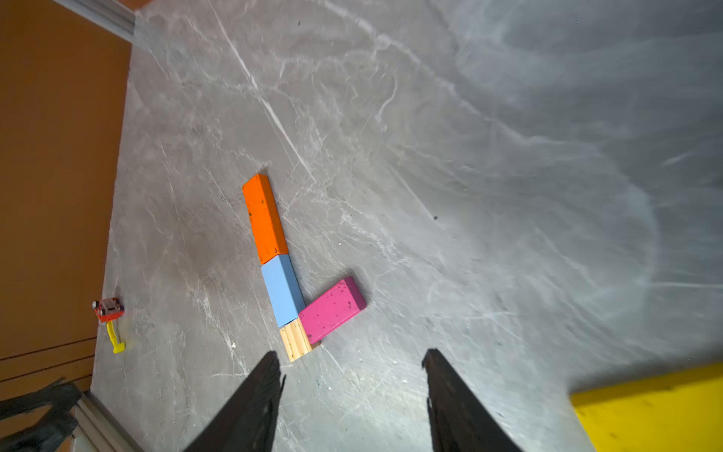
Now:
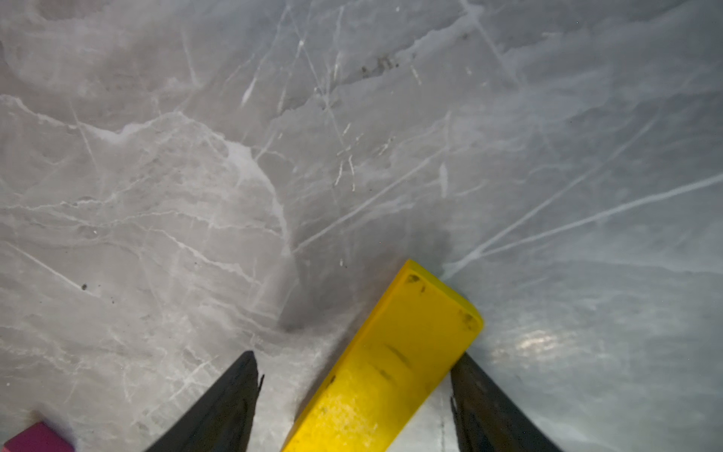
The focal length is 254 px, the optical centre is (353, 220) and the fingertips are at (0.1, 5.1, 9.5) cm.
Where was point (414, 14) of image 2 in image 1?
out of view
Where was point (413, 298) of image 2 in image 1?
out of view
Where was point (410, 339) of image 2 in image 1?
out of view
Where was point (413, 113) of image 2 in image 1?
out of view
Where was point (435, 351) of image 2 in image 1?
out of view
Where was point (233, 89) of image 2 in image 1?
[659, 151]
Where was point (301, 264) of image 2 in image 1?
[653, 298]
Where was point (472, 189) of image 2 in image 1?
out of view
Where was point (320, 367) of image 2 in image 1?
[624, 371]
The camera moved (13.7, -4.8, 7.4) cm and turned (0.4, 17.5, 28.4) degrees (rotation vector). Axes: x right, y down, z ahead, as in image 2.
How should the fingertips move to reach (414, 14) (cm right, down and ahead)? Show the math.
Same point in image 1: out of view, so can't triangulate
Estimated depth ≈ 9.1 cm
Right of the camera ≈ 2.2 cm
Down from the camera ≈ -6.9 cm
Offset = (right, down, depth) - fingertips = (2.2, -6.9, 9.1) - (0.1, 5.1, 9.5) = (2.1, -12.0, -0.4) cm
Between the fingers? no
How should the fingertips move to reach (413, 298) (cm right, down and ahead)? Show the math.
Same point in image 1: out of view, so can't triangulate
Estimated depth ≈ 8.4 cm
Right of the camera ≈ 2.0 cm
Down from the camera ≈ 2.4 cm
Offset = (right, down, depth) - fingertips = (2.0, 2.4, 8.4) - (0.1, 5.1, 9.5) = (1.9, -2.7, -1.1) cm
Between the fingers? no
